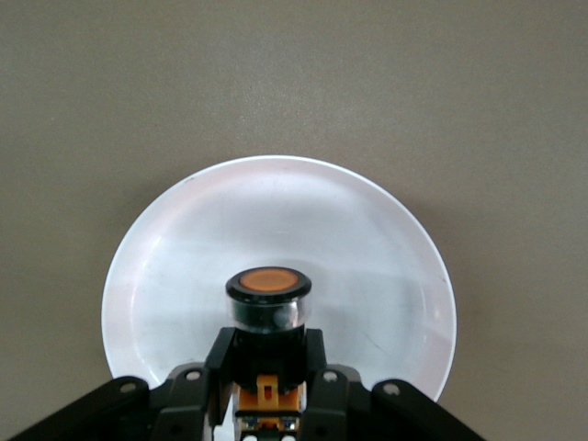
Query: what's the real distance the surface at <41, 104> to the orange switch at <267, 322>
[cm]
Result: 17.2
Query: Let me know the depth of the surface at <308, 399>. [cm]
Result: 11.1
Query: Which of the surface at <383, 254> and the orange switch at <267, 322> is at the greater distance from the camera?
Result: surface at <383, 254>
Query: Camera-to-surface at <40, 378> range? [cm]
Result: 21.7
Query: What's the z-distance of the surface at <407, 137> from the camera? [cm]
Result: 18.6
